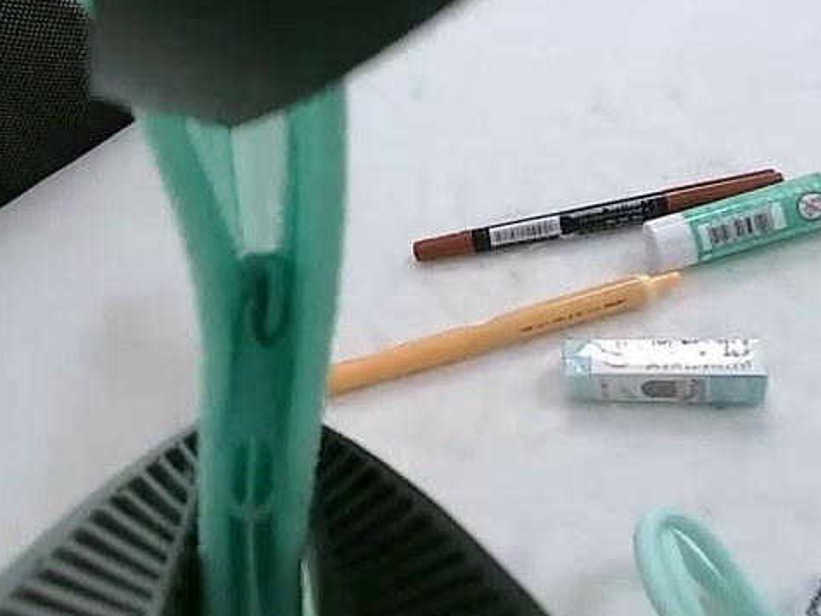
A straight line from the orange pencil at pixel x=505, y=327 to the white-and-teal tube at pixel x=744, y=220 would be 8.9 cm long.
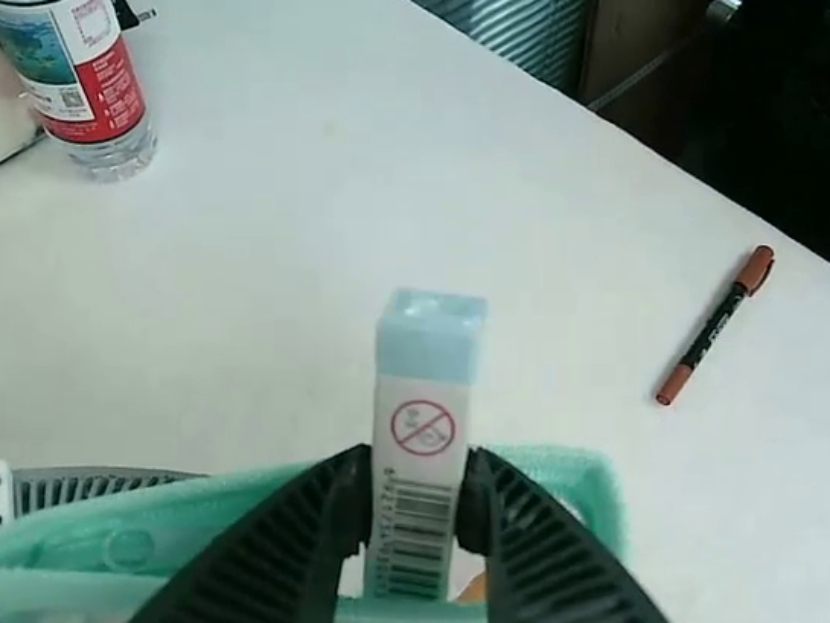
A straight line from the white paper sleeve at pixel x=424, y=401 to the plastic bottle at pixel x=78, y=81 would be 36.6 cm long.
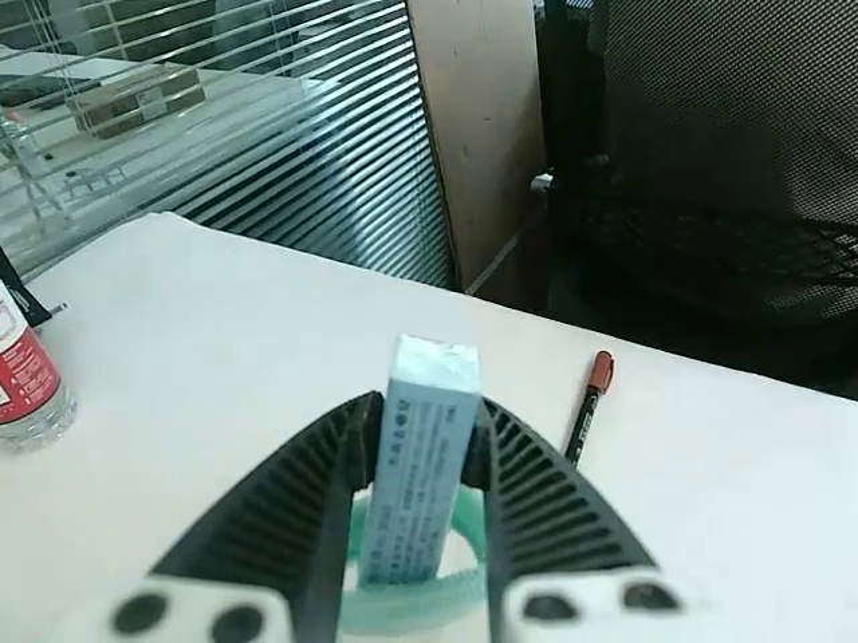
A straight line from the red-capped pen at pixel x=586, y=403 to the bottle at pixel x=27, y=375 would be 38.4 cm long.
